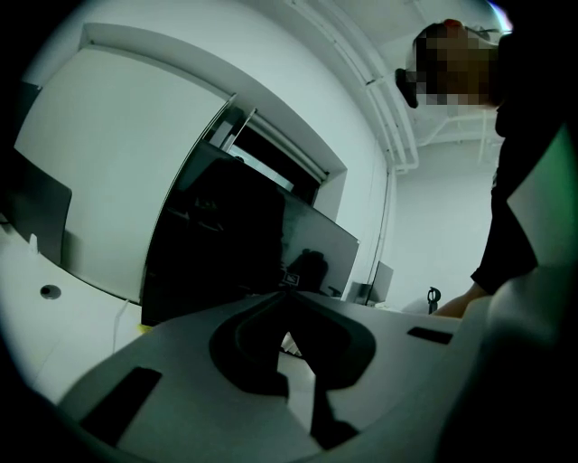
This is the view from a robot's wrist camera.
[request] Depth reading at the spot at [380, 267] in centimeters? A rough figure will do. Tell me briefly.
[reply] Close to 94cm.
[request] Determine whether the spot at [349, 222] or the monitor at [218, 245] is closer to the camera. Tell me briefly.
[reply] Going with the monitor at [218, 245].
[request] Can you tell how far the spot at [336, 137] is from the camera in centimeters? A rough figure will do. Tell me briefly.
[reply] It's roughly 82cm from the lens.
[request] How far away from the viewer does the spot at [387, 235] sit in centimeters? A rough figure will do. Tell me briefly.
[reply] 151cm.
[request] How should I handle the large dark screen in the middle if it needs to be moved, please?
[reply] Please hold it by its frame or stand with a steady grip, and avoid pressing on the display surface.
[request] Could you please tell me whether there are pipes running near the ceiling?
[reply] Yes, there are light-coloured pipes running near the ceiling.
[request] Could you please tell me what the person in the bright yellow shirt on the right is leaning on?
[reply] The shirt is dark, not yellow.
